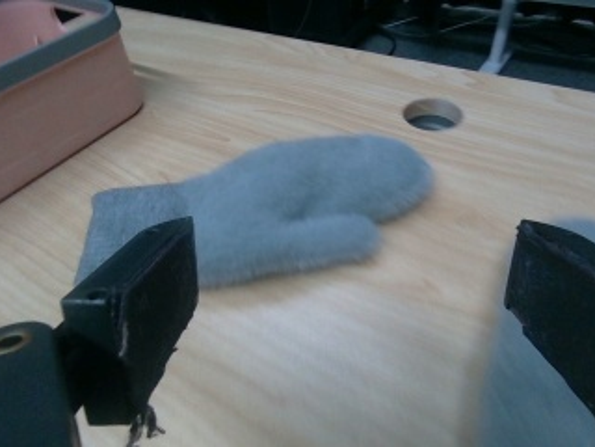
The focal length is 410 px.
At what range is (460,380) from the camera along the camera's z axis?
192 mm

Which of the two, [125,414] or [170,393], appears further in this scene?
[170,393]

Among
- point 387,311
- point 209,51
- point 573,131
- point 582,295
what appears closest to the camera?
point 582,295

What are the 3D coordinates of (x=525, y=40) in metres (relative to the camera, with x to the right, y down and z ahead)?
(0.912, -0.734, 1.574)

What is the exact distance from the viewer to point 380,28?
1.815 m

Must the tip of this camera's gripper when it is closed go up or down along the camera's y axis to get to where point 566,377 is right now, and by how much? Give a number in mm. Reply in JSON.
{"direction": "down", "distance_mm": 22}

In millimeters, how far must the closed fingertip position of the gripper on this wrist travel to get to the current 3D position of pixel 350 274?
132

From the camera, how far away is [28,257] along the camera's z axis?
0.280m

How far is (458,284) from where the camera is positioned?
0.746ft

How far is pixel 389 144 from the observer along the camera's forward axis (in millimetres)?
278

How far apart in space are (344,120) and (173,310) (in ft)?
0.973

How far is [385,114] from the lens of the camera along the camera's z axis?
13.78 inches

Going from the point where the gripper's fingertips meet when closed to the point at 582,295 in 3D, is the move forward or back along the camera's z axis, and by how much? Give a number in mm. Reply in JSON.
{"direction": "back", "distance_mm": 44}

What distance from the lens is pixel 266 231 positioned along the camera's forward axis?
23.5 cm

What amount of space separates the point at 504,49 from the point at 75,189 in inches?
63.97

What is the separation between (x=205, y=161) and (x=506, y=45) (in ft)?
5.081

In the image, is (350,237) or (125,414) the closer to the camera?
(125,414)

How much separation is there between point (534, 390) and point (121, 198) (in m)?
0.250

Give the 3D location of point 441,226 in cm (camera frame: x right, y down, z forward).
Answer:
(9.3, 0.2, 25.7)

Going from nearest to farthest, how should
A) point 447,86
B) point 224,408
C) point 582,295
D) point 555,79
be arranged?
point 582,295, point 224,408, point 447,86, point 555,79

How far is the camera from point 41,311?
0.814 ft

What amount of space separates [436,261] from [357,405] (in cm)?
9.7

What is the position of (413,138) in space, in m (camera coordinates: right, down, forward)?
(0.094, -0.068, 0.322)

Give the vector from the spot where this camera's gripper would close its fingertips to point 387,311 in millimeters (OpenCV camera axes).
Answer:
(37, 42, 109)

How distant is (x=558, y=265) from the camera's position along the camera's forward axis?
7.4 cm

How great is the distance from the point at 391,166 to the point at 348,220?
5.1 cm
